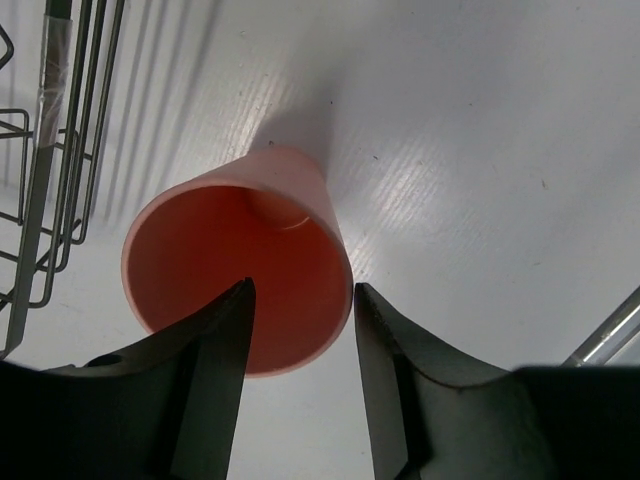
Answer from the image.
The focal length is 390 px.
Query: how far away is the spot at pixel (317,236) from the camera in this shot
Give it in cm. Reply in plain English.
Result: I'd estimate 25.5 centimetres.
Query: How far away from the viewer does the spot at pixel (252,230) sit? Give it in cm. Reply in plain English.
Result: Somewhere near 26.0 centimetres.
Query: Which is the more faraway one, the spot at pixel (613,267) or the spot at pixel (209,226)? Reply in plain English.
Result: Farther: the spot at pixel (613,267)
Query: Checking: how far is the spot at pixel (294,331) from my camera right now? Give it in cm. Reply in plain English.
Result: About 18.0 centimetres from the camera.
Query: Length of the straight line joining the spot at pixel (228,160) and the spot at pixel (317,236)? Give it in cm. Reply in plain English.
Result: Straight line: 7.7 centimetres.
